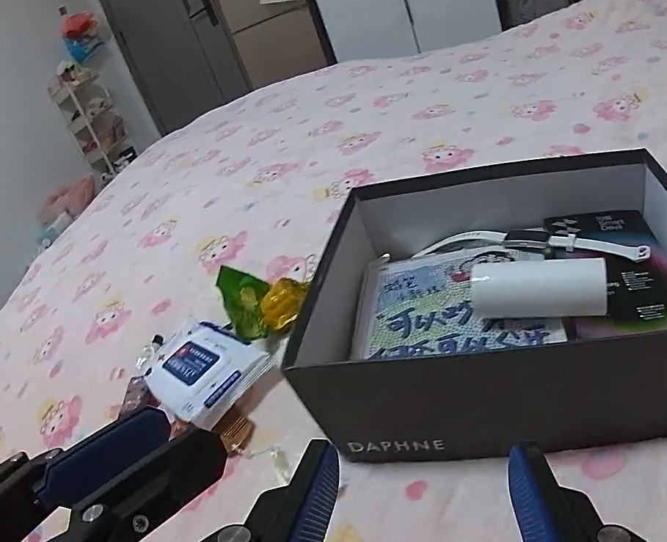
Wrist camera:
Query: Camera-to-white roll at (538,290) range in millimeters? Format: JSON
Result: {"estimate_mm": 310}
Query: I want the depth gap: how far behind the dark grey box at (524,396) is the white-strapped watch at (546,237) in millimeters? Format: JSON
Result: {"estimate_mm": 135}
Query: Can you tell how much farther the camera is from the surface at (120,154) than from the cartoon booklet at (450,330) in millimeters? Format: JSON
Result: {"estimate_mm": 2238}
Query: Farther one, the black packet at (641,285) or the surface at (252,28)? Format: JSON
Result: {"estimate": "surface at (252,28)"}
Query: Is the separation between the surface at (252,49) and the camera under 3100 millimetres? Format: JSON
Result: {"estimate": true}
Query: What's the camera's distance to the surface at (227,513) in millimeters? Format: JSON
Result: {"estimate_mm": 324}
Query: what's the real distance the white-strapped watch at (546,237) to the cartoon booklet at (450,330)
(Unit: millimeters) Format: JSON
Result: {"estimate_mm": 131}
Query: What distance is there between the black packet at (641,285) and the dark grey box at (524,396) in millimeters? Format: JSON
Result: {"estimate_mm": 161}
